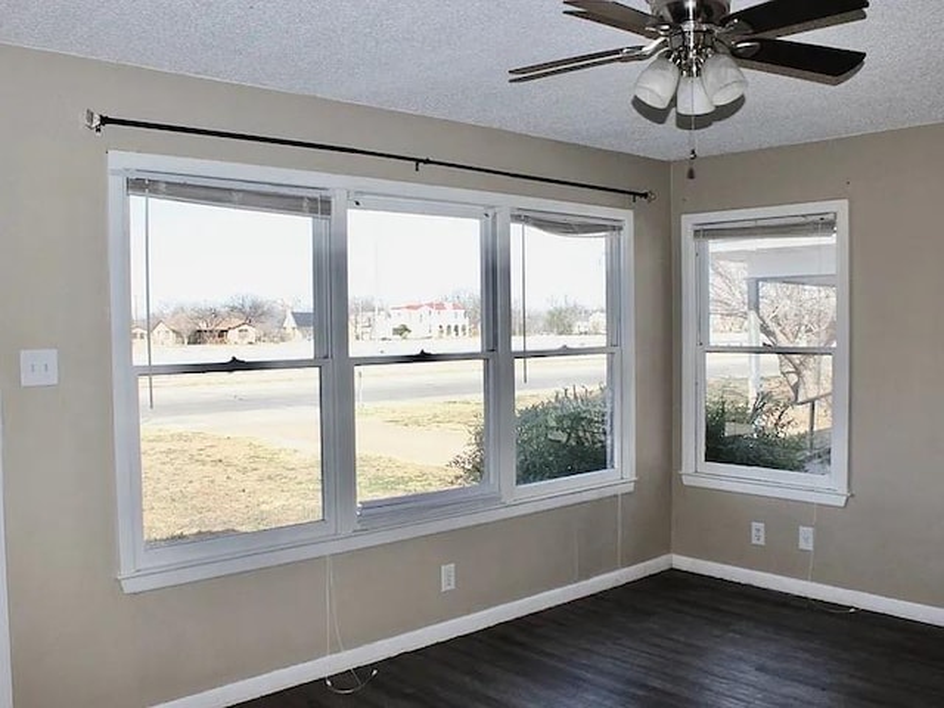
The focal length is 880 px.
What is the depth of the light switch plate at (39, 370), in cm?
299.8
